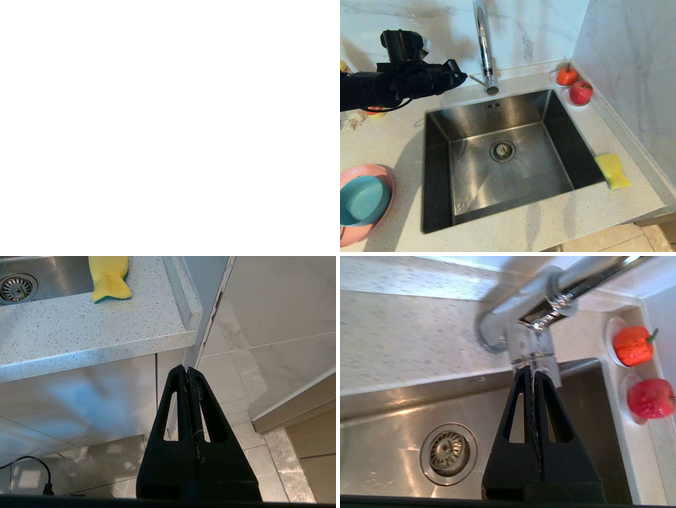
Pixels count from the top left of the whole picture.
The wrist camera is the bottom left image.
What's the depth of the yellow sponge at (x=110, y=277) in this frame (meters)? 0.322 meters.
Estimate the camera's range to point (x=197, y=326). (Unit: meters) 0.303 meters.
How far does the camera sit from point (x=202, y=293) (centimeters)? 27.1 centimeters.
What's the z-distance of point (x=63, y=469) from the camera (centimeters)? 97.6 centimeters.
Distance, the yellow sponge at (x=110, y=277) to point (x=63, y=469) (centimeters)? 92.5 centimeters.
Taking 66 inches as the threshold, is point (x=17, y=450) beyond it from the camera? Nope.
